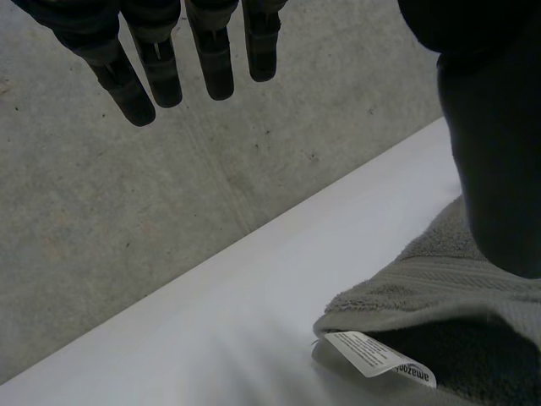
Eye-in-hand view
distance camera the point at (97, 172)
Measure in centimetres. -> 57.2
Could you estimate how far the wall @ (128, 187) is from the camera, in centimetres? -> 59.2
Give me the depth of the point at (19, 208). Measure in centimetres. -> 52.8
